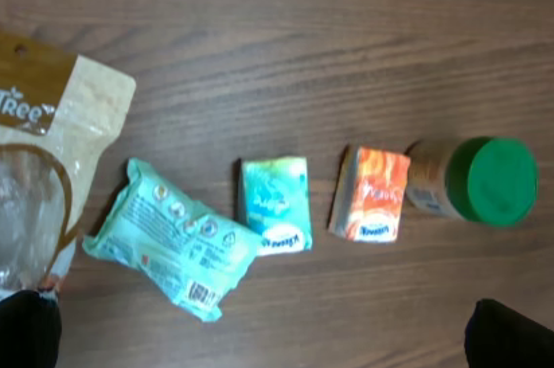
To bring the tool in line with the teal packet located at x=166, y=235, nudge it left.
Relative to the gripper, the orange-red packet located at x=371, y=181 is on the right.
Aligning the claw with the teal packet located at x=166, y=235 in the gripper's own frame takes 65 mm left and 112 mm down.
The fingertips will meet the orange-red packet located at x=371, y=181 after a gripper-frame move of 91 mm right, 95 mm down and 237 mm forward.
